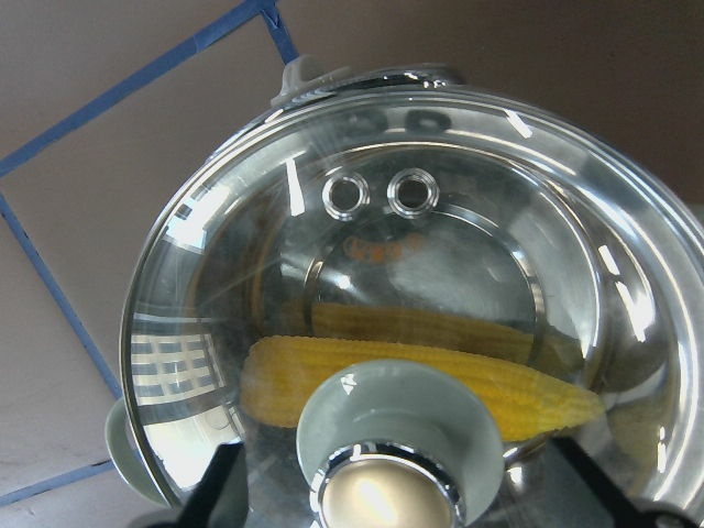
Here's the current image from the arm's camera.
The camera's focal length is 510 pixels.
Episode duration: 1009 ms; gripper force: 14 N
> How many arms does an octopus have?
An octopus has eight arms.
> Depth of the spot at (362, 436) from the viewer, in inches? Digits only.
5.5
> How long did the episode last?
The episode lasted 1009 ms.
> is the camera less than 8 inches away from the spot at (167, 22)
no
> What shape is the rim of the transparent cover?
The rim is round, like a circle.
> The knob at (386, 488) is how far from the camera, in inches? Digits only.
5.1
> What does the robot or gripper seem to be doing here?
It seems to be placing or lifting the lid on a metal pot.
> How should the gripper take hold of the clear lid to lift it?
By its top knob, straight up
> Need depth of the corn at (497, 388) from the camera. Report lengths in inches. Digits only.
9.4
